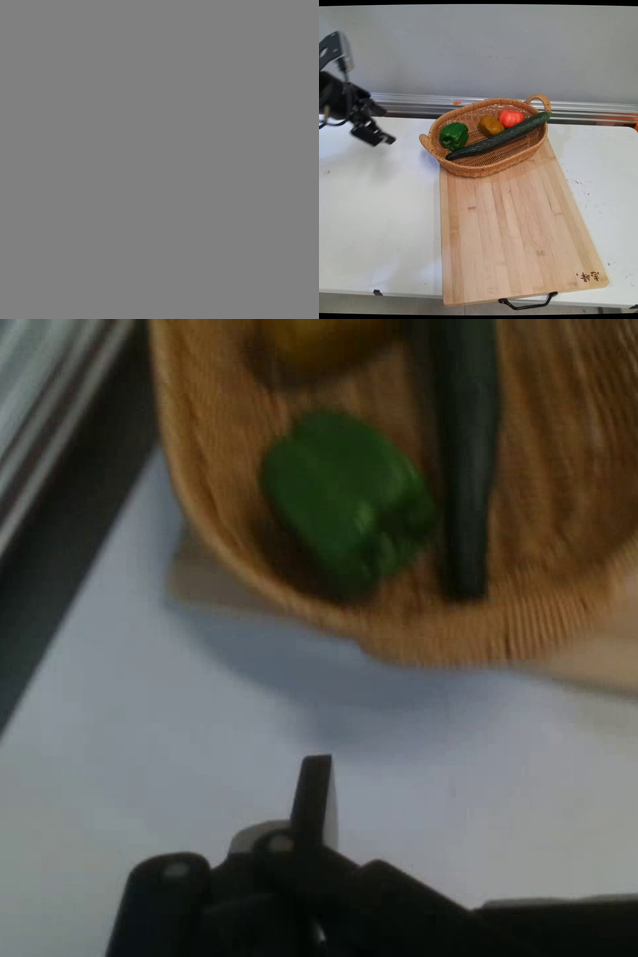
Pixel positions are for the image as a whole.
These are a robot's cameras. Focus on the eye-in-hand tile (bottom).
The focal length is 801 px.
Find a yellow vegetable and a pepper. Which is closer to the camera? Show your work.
Yellow vegetable: pixel (314, 339), depth: about 43.2 cm
Pepper: pixel (348, 499), depth: about 37.2 cm
Compare the depths: 37.2 < 43.2
Answer: pepper
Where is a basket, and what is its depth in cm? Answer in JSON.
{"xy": [573, 619], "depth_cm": 34.6}
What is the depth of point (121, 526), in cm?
47.8
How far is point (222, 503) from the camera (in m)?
0.40
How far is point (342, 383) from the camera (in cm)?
46.0
